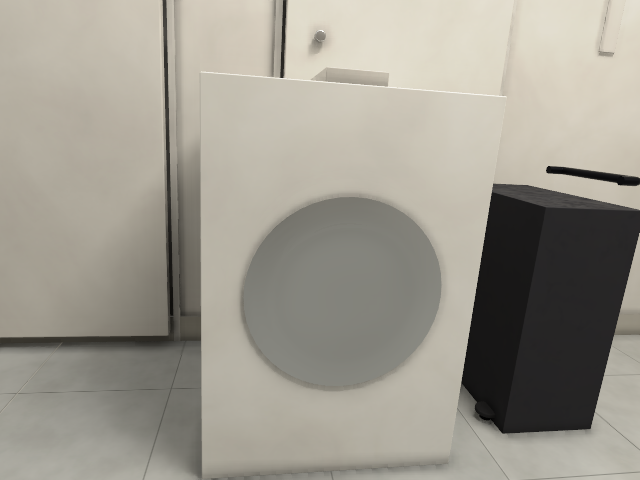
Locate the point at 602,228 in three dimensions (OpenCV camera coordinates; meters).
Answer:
(0.663, -0.027, 1.024)

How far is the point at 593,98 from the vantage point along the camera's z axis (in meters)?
1.520

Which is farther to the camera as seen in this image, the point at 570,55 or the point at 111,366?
the point at 570,55

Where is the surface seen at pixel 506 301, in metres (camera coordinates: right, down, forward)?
(0.483, 0.159, 1.130)

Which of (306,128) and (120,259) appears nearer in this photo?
(306,128)

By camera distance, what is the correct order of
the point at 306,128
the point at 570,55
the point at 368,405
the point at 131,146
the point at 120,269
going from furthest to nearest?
the point at 570,55 > the point at 120,269 > the point at 131,146 > the point at 368,405 > the point at 306,128

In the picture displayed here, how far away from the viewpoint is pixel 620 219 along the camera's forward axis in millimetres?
1025

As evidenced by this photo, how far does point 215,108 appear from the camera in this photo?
74.6cm

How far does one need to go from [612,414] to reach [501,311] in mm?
485

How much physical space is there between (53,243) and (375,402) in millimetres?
1060

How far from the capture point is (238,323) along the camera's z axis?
0.852m

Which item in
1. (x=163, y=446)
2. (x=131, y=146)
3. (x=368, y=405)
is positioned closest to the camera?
(x=368, y=405)

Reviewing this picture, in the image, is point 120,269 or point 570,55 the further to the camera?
point 570,55

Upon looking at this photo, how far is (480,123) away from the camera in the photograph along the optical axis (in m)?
0.822

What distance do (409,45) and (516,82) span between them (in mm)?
415

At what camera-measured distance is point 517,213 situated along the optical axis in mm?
1092

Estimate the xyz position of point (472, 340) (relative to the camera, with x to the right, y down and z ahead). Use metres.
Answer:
(0.453, 0.299, 1.296)

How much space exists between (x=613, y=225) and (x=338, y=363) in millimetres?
725

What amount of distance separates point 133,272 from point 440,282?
97.1 centimetres

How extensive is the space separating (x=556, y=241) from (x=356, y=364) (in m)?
0.550

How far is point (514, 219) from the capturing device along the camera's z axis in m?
1.104

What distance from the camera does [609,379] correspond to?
1436 mm

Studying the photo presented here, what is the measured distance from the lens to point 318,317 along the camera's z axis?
87.1 centimetres
